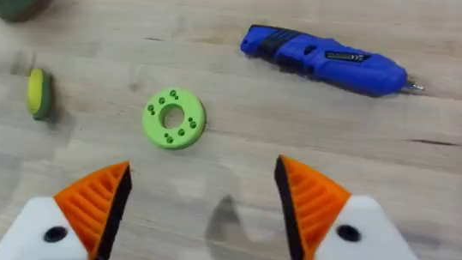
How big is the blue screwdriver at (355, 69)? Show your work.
Actual size ≈ 23.2 cm
Opposite edges: (246, 34), (421, 90)
Size in pixels = √((421 - 246)² + (90 - 34)²) = 184 px
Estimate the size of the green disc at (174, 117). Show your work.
Actual size ≈ 8.7 cm
Opposite edges: (152, 141), (195, 97)
Size in pixels = √((195 - 152)² + (141 - 97)²) = 62 px
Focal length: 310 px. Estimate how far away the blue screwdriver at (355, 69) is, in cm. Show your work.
Depth = focal length · actual size / size in pixels = 310 · 23.2 / 184 = 39.1 cm
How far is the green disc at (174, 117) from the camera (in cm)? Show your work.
Depth = focal length · actual size / size in pixels = 310 · 8.7 / 62 = 43.5 cm
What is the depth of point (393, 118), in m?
0.393
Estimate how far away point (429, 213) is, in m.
0.362
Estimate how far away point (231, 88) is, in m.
0.451
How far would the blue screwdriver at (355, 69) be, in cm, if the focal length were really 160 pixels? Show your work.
Depth = focal length · actual size / size in pixels = 160 · 23.2 / 184 = 20.2 cm
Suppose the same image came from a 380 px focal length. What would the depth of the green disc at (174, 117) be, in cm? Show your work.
Depth = focal length · actual size / size in pixels = 380 · 8.7 / 62 = 53.3 cm
